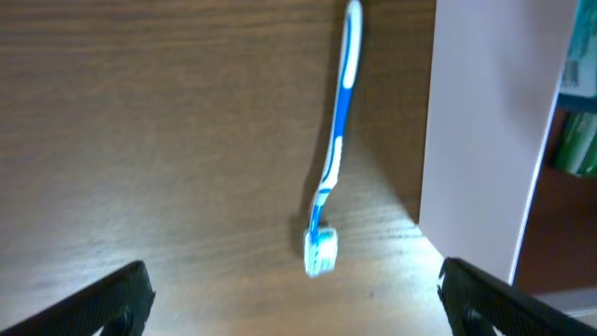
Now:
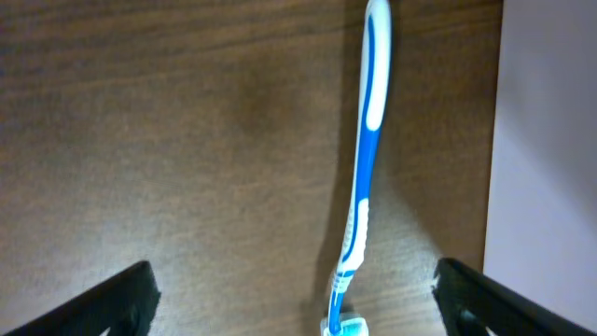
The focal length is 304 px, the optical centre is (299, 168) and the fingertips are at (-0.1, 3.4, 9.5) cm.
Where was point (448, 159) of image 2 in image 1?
[398, 116]
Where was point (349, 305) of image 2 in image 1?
[325, 221]
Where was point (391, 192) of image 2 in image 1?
[358, 137]
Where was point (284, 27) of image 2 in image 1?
[294, 16]
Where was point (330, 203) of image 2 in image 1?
[316, 141]
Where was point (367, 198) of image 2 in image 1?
[341, 136]
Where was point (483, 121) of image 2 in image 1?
[422, 91]
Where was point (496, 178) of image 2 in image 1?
[430, 132]
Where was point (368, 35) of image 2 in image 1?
[348, 26]
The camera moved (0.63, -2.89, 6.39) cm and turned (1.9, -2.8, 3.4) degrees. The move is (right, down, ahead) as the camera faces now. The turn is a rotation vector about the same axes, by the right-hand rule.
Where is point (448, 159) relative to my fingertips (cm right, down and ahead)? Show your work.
Same point in image 1: (398, 116)
Lens distortion: small
Without the rotation = (398, 116) rotated by (-1.9, 2.8, -3.4) degrees = (411, 119)
Shift in y = 119 - 159 = -40 px
Pixels from centre = 119 - 168 = -49 px
Depth = (focal length · move down - pixels from centre · move ahead) / shift = (304 · (-2.89) - (-49) · 6.39) / (-40) = (-878.56 - (-313.11)) / (-40) = -565.45 / (-40) = 14.1 cm
Right of the camera = (x - centre x) · depth / focal length = (448 - 299) · 14.1 / 304 = 6.9 cm
Down from the camera = (y - centre y) · depth / focal length = (159 - 168) · 14.1 / 304 = -0.4 cm
Offset = (right, down, depth) - fingertips = (6.9, -0.4, 14.1) - (-0.1, 3.4, 9.5) = (7.0, -3.8, 4.6) cm
Between the fingers? no
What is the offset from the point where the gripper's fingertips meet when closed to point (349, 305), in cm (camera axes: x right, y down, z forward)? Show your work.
Same point in image 1: (325, 221)
Lens distortion: small
Without the rotation = (325, 221) rotated by (-1.9, 2.8, -3.4) degrees = (344, 230)
Shift in y = 230 - 305 = -75 px
Pixels from centre = 230 - 168 = 62 px
Depth = (focal length · move down - pixels from centre · move ahead) / shift = (304 · (-2.89) - 62 · 6.39) / (-75) = (-878.56 - 396.18) / (-75) = -1274.74 / (-75) = 17.0 cm
Right of the camera = (x - centre x) · depth / focal length = (349 - 299) · 17.0 / 304 = 2.8 cm
Down from the camera = (y - centre y) · depth / focal length = (305 - 168) · 17.0 / 304 = 7.7 cm
Offset = (right, down, depth) - fingertips = (2.8, 7.7, 17.0) - (-0.1, 3.4, 9.5) = (2.9, 4.3, 7.5) cm
Between the fingers? no
